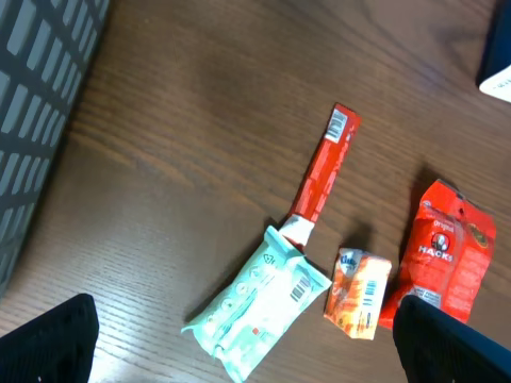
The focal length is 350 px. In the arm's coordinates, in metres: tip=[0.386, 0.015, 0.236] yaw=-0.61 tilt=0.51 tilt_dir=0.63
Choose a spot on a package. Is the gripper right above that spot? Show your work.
Package: pixel (449, 248)
Spot straight below the gripper: (195, 232)
Gap right in the picture ≈ 0.242 m
Gap up in the picture ≈ -0.013 m
Picture right, in the arm's axes = (cos(yaw), sin(yaw)) = (cos(-0.61), sin(-0.61)) = (0.820, -0.573)
Picture up, in the arm's axes = (-sin(yaw), cos(yaw)) = (0.573, 0.820)
Move = gap right * picture right + gap up * picture up = 0.242 * (0.820, -0.573) + (-0.013) * (0.573, 0.820) = (0.191, -0.149) m
Target = tip + move = (0.386, 0.015) + (0.191, -0.149) = (0.577, -0.134) m
Length of the move = sqrt(0.191^2 + (-0.149)^2) = 0.242 m
Lined up (within 0.02 m)? 0.242 >= 0.02, so no
